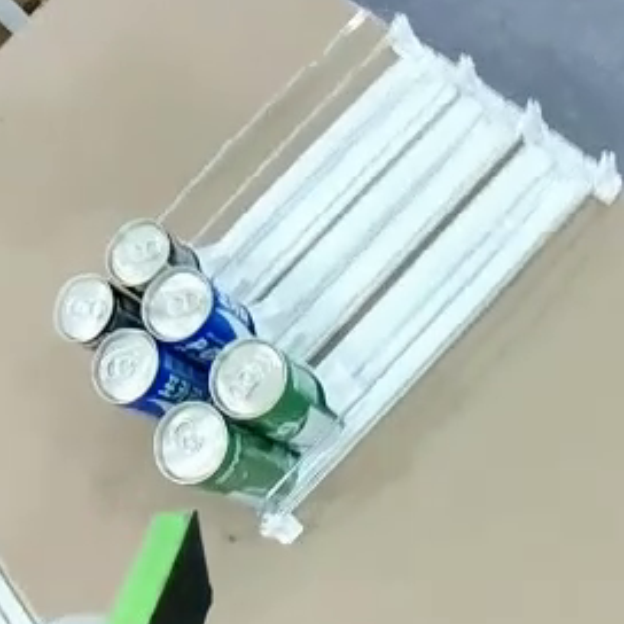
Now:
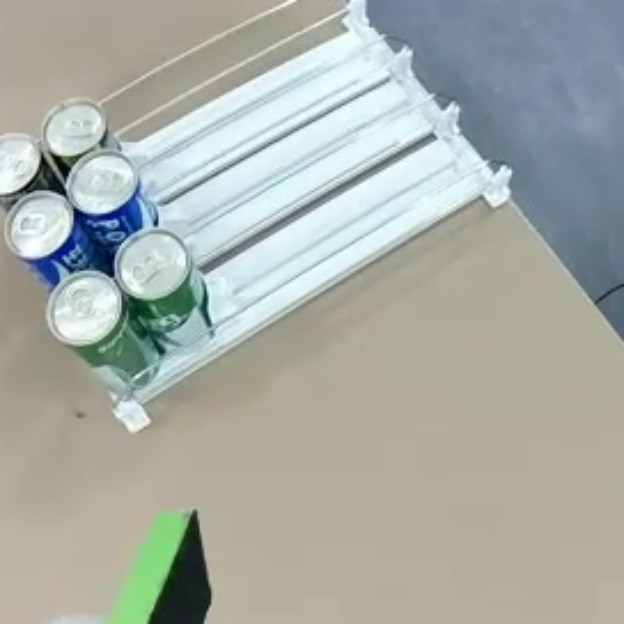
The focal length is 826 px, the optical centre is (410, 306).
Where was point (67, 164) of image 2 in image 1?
[141, 292]
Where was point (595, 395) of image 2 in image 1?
out of view
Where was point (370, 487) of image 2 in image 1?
[549, 543]
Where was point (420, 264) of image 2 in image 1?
[545, 287]
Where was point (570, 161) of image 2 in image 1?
out of view
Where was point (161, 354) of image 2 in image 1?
[296, 458]
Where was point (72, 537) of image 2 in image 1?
out of view
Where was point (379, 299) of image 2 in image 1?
[511, 337]
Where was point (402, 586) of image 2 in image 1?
out of view
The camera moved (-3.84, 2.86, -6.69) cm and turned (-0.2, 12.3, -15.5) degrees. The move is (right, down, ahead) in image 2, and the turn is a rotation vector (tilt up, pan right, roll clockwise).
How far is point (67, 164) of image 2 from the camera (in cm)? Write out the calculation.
In image 1: (141, 292)
Lens distortion: too large to triangulate
Estimated depth ≈ 58.0 cm
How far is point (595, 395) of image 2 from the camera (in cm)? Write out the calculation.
In image 1: out of view, so can't triangulate
Estimated depth ≈ 66.5 cm
